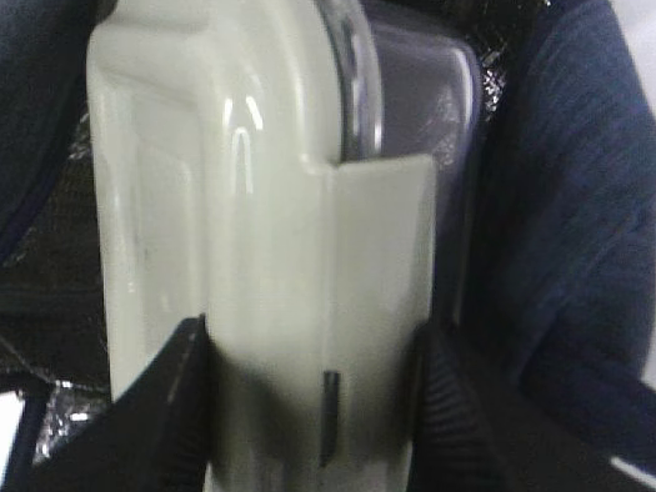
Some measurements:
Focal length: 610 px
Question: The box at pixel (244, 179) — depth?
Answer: 92 millimetres

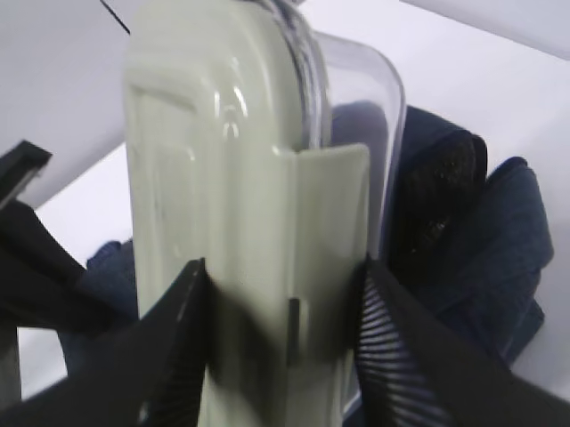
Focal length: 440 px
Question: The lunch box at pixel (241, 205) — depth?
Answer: 95 millimetres

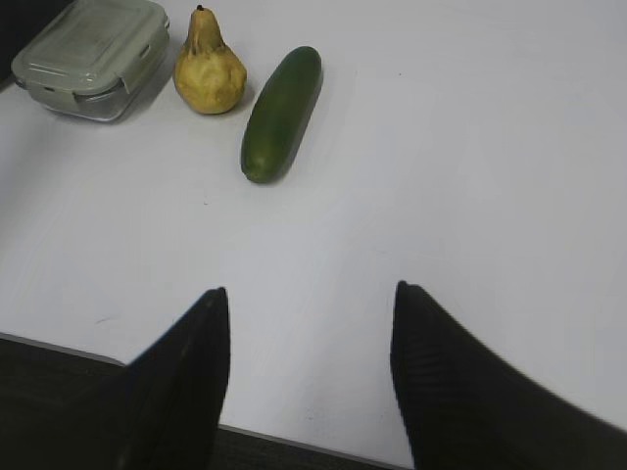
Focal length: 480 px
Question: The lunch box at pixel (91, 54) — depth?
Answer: 436 millimetres

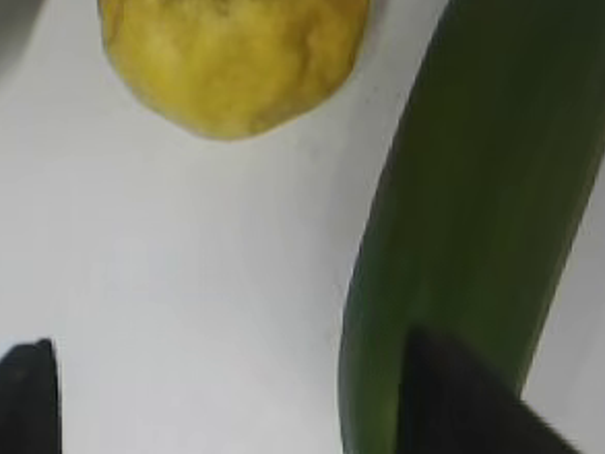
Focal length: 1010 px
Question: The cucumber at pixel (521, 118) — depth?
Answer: 239 millimetres

